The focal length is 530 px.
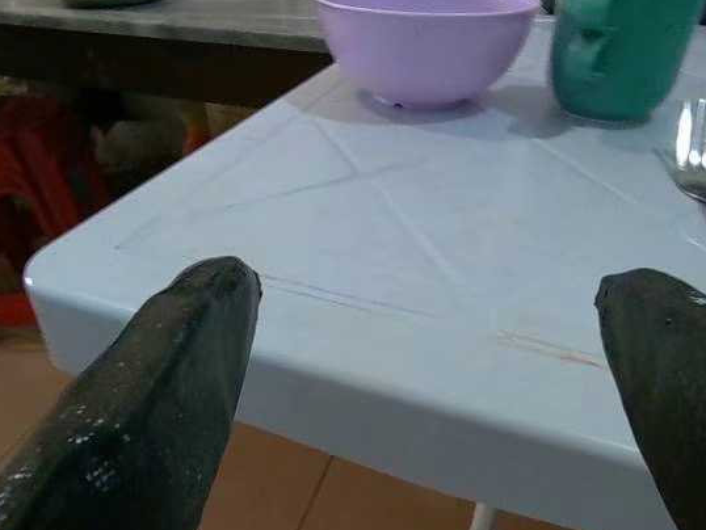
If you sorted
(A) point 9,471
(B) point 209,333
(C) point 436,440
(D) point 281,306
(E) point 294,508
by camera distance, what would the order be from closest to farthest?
(A) point 9,471 → (B) point 209,333 → (C) point 436,440 → (D) point 281,306 → (E) point 294,508

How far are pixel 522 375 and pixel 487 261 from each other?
6.1cm

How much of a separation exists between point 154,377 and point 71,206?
116.2 cm

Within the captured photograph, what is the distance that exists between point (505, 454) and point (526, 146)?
20.9 centimetres

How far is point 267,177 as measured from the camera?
27.1 cm

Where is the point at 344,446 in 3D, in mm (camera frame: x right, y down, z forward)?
(-3, 55, 163)

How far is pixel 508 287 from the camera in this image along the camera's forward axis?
0.191 m

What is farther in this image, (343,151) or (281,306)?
(343,151)

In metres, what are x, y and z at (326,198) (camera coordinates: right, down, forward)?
(-0.013, -0.031, 0.251)

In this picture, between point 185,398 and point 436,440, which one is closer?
point 185,398

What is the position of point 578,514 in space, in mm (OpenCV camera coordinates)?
(61, 68, 141)

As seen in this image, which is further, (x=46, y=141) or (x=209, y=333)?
(x=46, y=141)

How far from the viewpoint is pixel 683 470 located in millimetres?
74

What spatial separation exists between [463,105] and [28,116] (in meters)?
1.025

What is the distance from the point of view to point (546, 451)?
0.446 feet

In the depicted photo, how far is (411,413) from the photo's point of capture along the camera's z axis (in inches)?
5.80

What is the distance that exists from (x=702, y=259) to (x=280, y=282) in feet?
0.542

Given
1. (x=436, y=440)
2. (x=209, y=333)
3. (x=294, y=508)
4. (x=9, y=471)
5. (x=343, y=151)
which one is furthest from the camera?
(x=294, y=508)

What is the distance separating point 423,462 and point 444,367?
0.090ft

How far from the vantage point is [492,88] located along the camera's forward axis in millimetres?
386

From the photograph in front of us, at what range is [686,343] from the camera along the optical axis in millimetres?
73

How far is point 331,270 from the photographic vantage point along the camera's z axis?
0.658 feet

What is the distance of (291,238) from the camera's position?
0.726ft
